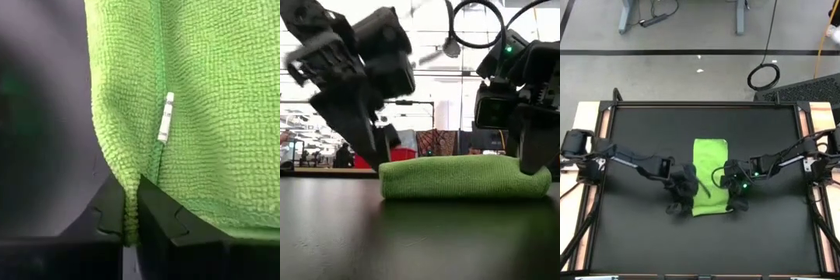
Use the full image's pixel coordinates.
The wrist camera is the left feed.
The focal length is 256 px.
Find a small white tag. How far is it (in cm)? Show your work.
Location: (165, 118)
Endpoints: (161, 142), (172, 93)
Size in the image = √((172 - 161)² + (142 - 93)²) = 50 px
Physical size ≈ 2.5 cm
Distance from the camera = focal length × physical size / size in the image = 256 × 2.5 / 50 = 12.8 cm
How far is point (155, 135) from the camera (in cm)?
12.3
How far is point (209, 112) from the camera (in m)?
0.111
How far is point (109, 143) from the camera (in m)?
0.103
